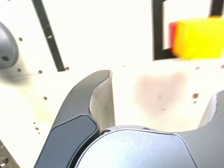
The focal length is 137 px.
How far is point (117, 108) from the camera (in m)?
0.30
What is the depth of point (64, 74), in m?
0.28
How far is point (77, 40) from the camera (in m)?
0.24
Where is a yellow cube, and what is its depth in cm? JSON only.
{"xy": [199, 38], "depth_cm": 14.0}
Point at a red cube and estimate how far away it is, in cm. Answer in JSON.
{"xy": [173, 34], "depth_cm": 20.3}
